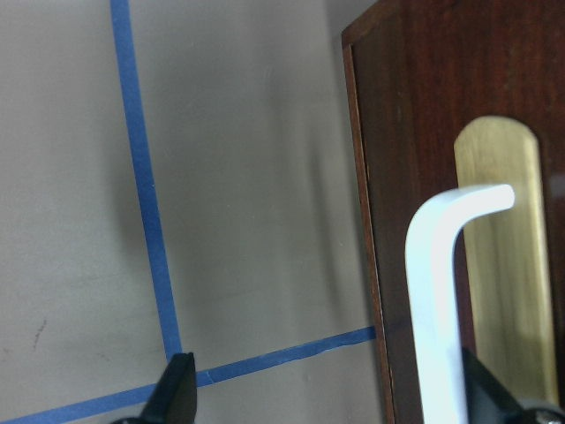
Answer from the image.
### Shift needed to aim at the brass-coloured plate at (495, 146), excluding any forward motion? Spell it out.
right seven centimetres, up eight centimetres

### Give the end-effector-frame move to the white curved handle at (438, 221), all three parts. Spell it out.
right four centimetres, up six centimetres, back two centimetres

